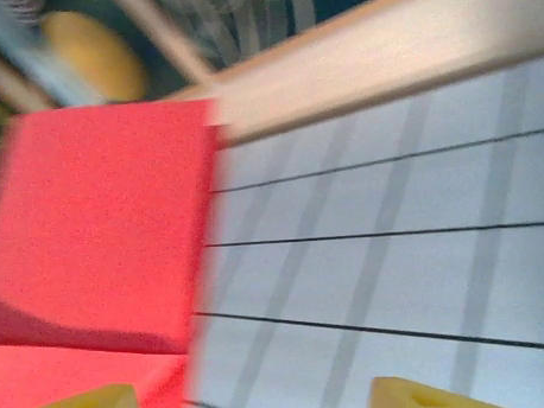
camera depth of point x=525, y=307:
33.6 centimeters
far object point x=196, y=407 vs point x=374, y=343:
Point x=196, y=407
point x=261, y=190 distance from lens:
64.3 centimeters
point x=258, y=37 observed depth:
62.3 centimeters
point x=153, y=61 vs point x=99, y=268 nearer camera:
Point x=99, y=268
